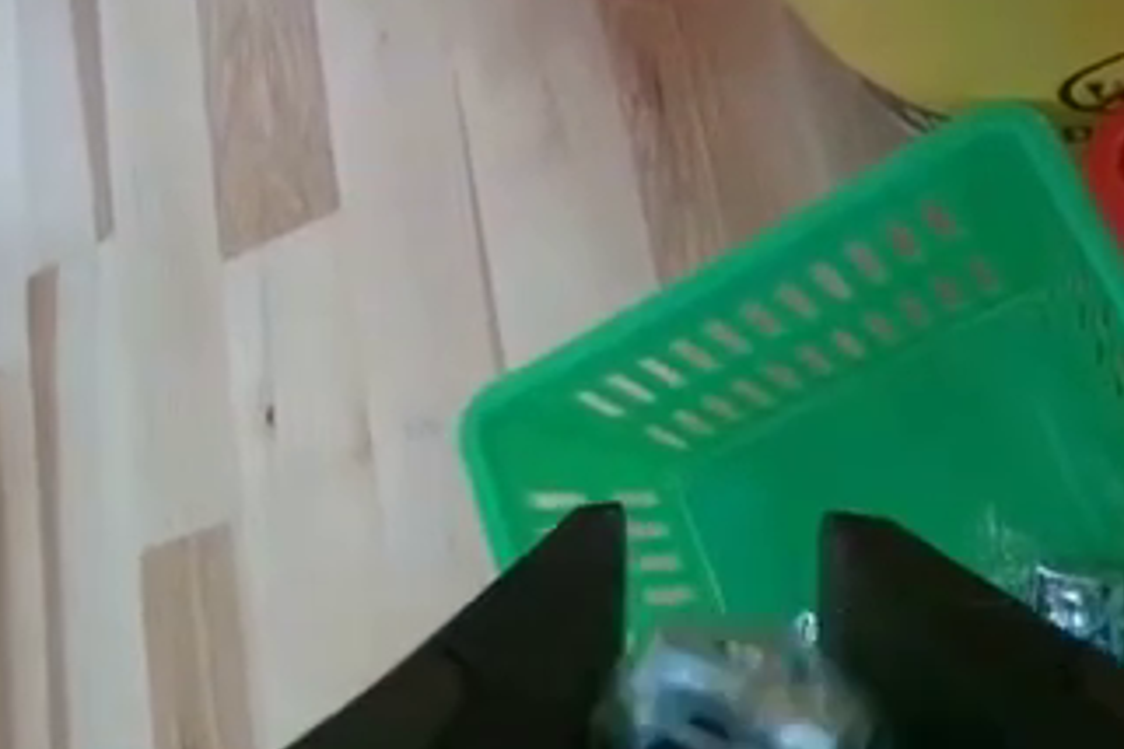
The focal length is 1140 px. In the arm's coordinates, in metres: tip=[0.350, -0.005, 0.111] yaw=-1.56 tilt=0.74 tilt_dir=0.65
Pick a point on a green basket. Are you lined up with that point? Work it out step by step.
Green basket: pixel (898, 383)
Going straight down, the gripper lands at: (980, 571)
Error right in the picture ≈ -0.013 m
Error up in the picture ≈ 0.037 m
Picture right, in the arm's axes = (cos(yaw), sin(yaw)) = (cos(-1.56), sin(-1.56)) = (0.011, -1.000)
Picture up, in the arm's axes = (-sin(yaw), cos(yaw)) = (1.000, 0.011)
Move = error right · picture right + error up · picture up = -0.013 · (0.011, -1.000) + 0.037 · (1.000, 0.011) = (0.037, 0.013) m
Target = tip + move = (0.350, -0.005) + (0.037, 0.013) = (0.387, 0.008) m
Distance to move = √(0.037² + 0.013²) = 0.039 m
Lined up (within 0.02 m)? 0.039 ≥ 0.02, so no
